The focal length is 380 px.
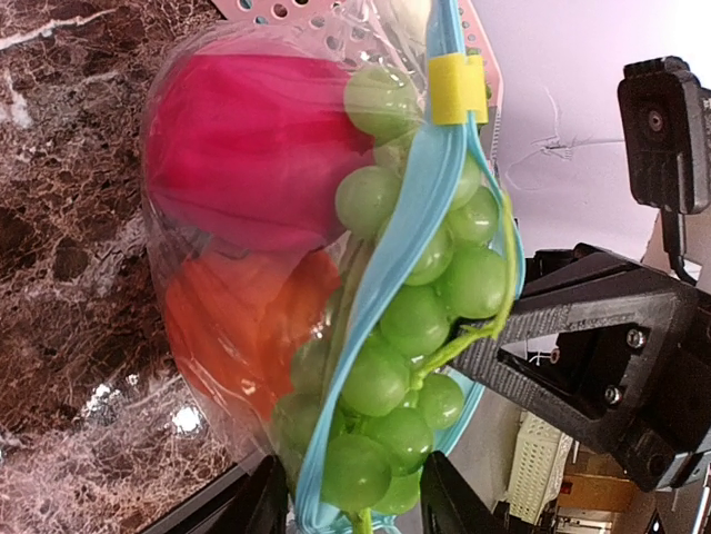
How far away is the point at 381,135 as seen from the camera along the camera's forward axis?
0.309 ft

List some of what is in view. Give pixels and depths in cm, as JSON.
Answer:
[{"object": "zipper", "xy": [442, 156], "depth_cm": 7.6}]

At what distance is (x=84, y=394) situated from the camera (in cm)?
12.7

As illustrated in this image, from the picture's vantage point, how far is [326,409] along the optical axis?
77 millimetres

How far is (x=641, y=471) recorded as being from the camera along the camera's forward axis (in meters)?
0.089

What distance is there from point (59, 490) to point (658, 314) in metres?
0.234

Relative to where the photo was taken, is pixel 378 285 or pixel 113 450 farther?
pixel 113 450

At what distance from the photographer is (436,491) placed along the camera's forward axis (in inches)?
2.90

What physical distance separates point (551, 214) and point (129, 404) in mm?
692

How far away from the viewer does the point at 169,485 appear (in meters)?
0.152

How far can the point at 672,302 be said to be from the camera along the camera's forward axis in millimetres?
90

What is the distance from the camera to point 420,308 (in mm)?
88

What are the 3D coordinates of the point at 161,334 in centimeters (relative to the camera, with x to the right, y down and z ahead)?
(-8.4, 3.0, 15.8)

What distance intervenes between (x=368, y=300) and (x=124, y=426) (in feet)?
0.448

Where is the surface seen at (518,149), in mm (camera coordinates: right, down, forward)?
(311, -214, 617)

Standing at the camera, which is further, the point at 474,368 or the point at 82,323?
the point at 82,323

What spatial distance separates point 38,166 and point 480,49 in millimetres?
367

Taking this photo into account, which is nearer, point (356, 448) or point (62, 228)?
point (356, 448)
